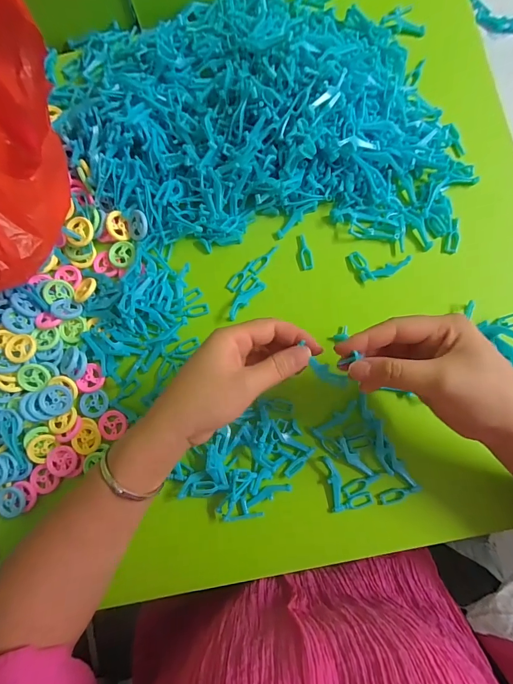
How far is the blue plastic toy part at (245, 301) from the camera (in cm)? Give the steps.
Opposite edges: (264, 283), (228, 319)
True size ≈ 5.3 cm
Size in pixels = √((264 − 228)² + (319 − 283)²) = 51 px
Focal length ≈ 350 px
Distance from the camera = focal length × true size / size in pixels = 350 × 5.3 / 51 = 36.4 cm
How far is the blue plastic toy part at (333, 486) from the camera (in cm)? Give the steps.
Opposite edges: (327, 456), (339, 512)
True size ≈ 5.4 cm
Size in pixels = √((339 − 327)² + (512 − 456)²) = 57 px
Distance from the camera = focal length × true size / size in pixels = 350 × 5.4 / 57 = 33.2 cm
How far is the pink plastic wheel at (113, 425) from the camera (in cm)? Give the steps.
Opposite edges: (112, 409), (112, 441)
True size ≈ 3.2 cm
Size in pixels = 441 − 409 = 32 px
Distance from the camera = focal length × true size / size in pixels = 350 × 3.2 / 32 = 35.0 cm
